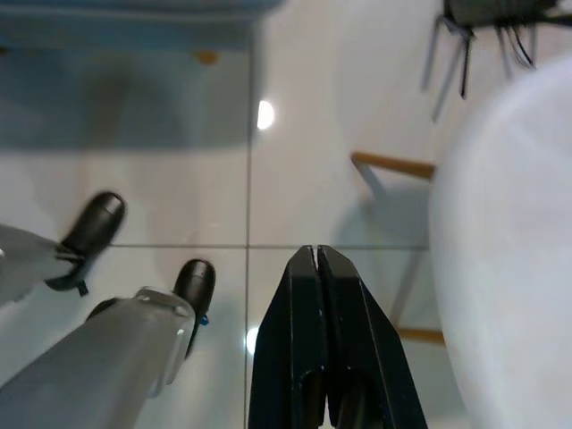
> How far from the camera would you say the point @ (509, 259) is? Give it in metres.
About 0.328 m.
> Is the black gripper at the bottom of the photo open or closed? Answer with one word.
Closed
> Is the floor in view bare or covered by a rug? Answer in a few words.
Bare, with tiles showing
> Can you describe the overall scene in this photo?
The camera looks down past black gripper fingers at a pale, shiny tiled floor. On the left are grey parts with rounded black ends, and a blurry bluish object is above them. A large white curved surface fills the right side, with wooden legs showing beside it and some dark, thin-legged thing at the top.
> How much greater is the camera distance to pixel (237, 104) than to pixel (312, 290)? Give it in metres.
About 0.600 m.
